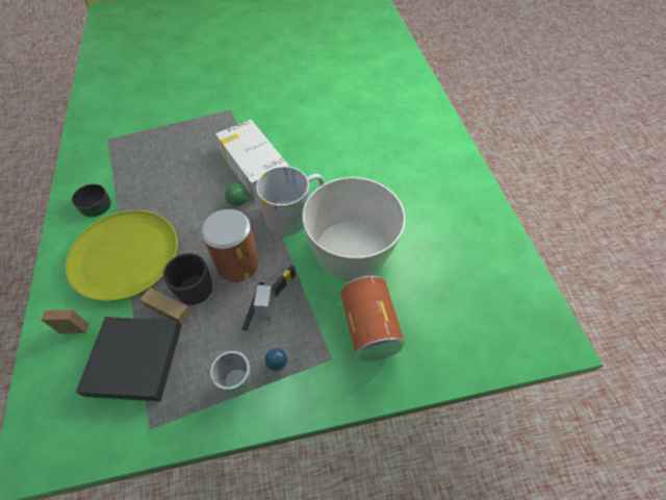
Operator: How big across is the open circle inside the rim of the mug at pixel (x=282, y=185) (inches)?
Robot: 3.4
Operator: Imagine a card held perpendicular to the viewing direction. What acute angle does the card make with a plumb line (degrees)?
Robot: 56
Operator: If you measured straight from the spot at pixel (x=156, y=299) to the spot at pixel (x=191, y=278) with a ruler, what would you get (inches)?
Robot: 2.7
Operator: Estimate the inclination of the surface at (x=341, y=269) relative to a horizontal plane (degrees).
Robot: 79
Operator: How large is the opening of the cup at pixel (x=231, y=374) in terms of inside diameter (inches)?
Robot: 1.8
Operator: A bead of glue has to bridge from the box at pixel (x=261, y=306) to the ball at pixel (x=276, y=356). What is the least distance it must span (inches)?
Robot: 2.1
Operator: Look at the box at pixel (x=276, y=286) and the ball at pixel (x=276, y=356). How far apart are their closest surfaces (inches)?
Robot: 3.7
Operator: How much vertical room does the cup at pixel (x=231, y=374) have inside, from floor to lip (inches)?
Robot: 2.0
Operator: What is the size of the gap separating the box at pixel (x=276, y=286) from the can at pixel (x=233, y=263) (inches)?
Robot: 2.0
